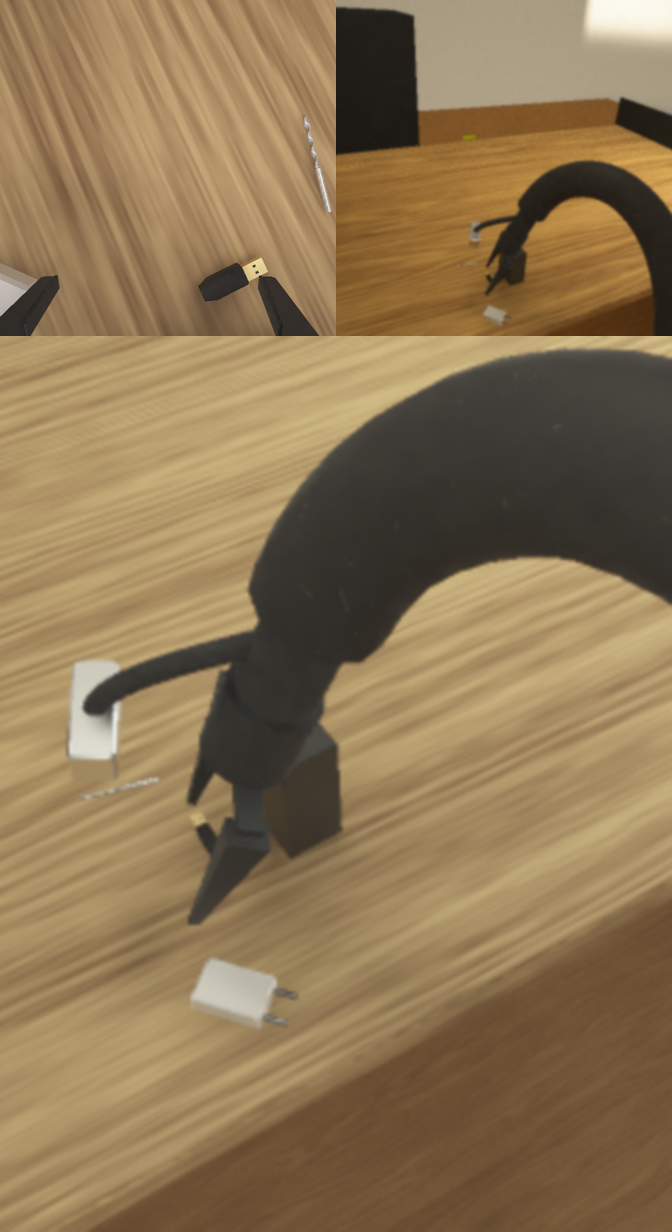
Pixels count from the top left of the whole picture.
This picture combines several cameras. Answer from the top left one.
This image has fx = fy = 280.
Prompt: How far apart are the spot at pixel (178, 138) and the plug at (231, 279) in real space, point to point, in mm? No need to be exact.
Response: Around 81mm, point to point.

Prompt: Determine the distance from the spot at pixel (96, 231) to the spot at pixel (183, 335). In mm, please. No need to be exact.
Response: Just about 73mm.

Prompt: Tell me the distance between the camera and the plug at (231, 279). In mm, please. No need to be exact.
Response: It's about 142mm away.

Prompt: Please report the distance between the lens and the spot at pixel (322, 77). In mm, please. No need to be exact.
Response: 167mm or so.

